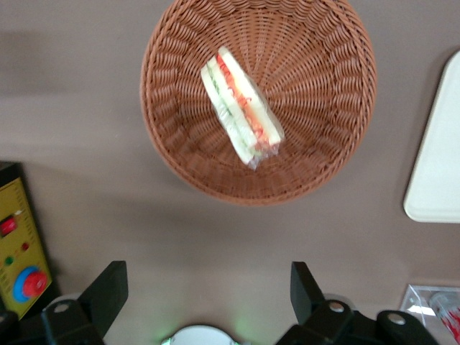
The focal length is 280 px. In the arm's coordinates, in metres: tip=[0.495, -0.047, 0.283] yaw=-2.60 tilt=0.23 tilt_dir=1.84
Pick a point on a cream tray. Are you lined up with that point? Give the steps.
Cream tray: at (434, 165)
Going straight down, the gripper lands at: (234, 139)
Error right in the image ≈ 0.308 m
Error up in the image ≈ -0.038 m
Image right, in the arm's axes = (cos(yaw), sin(yaw)) = (cos(-2.60), sin(-2.60)) = (-0.857, -0.516)
Image up, in the arm's axes = (-sin(yaw), cos(yaw)) = (0.516, -0.857)
Move = error right × image right + error up × image up = 0.308 × (-0.857, -0.516) + (-0.038) × (0.516, -0.857) = (-0.284, -0.126) m
Target = tip + move = (0.495, -0.047) + (-0.284, -0.126) = (0.211, -0.173) m
Distance to move = √((-0.284)² + (-0.126)²) = 0.311 m
Lined up (within 0.02 m)? 0.311 ≥ 0.02, so no
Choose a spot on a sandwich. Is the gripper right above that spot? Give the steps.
Sandwich: at (241, 116)
Going straight down, the gripper lands at: (234, 139)
Error right in the image ≈ 0.013 m
Error up in the image ≈ 0.055 m
Image right, in the arm's axes = (cos(yaw), sin(yaw)) = (cos(-2.60), sin(-2.60)) = (-0.857, -0.516)
Image up, in the arm's axes = (-sin(yaw), cos(yaw)) = (0.516, -0.857)
Move = error right × image right + error up × image up = 0.013 × (-0.857, -0.516) + 0.055 × (0.516, -0.857) = (0.017, -0.054) m
Target = tip + move = (0.495, -0.047) + (0.017, -0.054) = (0.512, -0.101) m
Distance to move = √(0.017² + (-0.054)²) = 0.057 m
Lined up (within 0.02 m)? 0.057 ≥ 0.02, so no
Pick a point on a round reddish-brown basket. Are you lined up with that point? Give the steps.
Round reddish-brown basket: at (324, 143)
Going straight down, the gripper lands at: (234, 139)
Error right in the image ≈ 0.130 m
Error up in the image ≈ 0.002 m
Image right, in the arm's axes = (cos(yaw), sin(yaw)) = (cos(-2.60), sin(-2.60)) = (-0.857, -0.516)
Image up, in the arm's axes = (-sin(yaw), cos(yaw)) = (0.516, -0.857)
Move = error right × image right + error up × image up = 0.130 × (-0.857, -0.516) + 0.002 × (0.516, -0.857) = (-0.110, -0.069) m
Target = tip + move = (0.495, -0.047) + (-0.110, -0.069) = (0.385, -0.116) m
Distance to move = √((-0.110)² + (-0.069)²) = 0.130 m
Lined up (within 0.02 m)? 0.130 ≥ 0.02, so no
